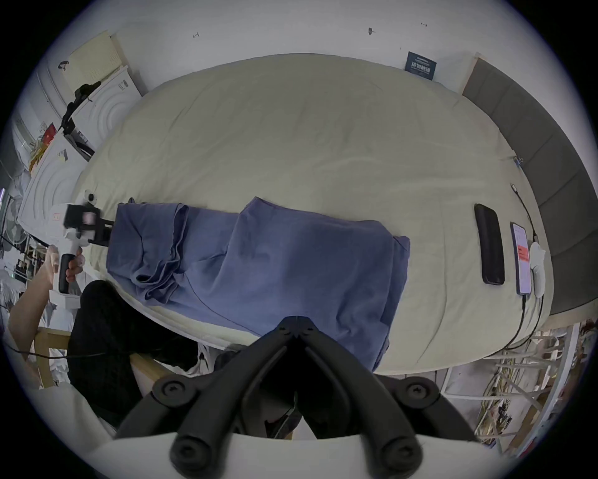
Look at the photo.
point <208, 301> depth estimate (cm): 18
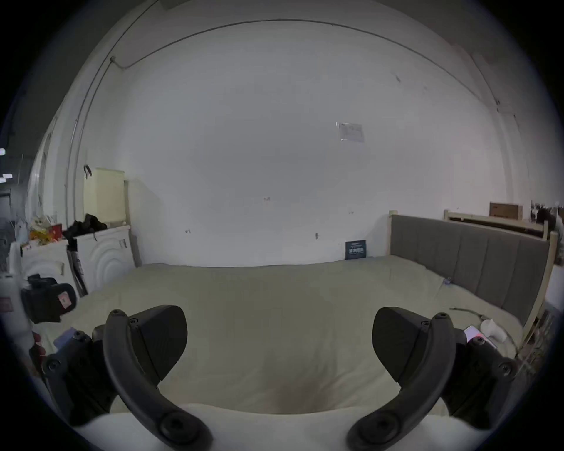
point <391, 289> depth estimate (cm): 61
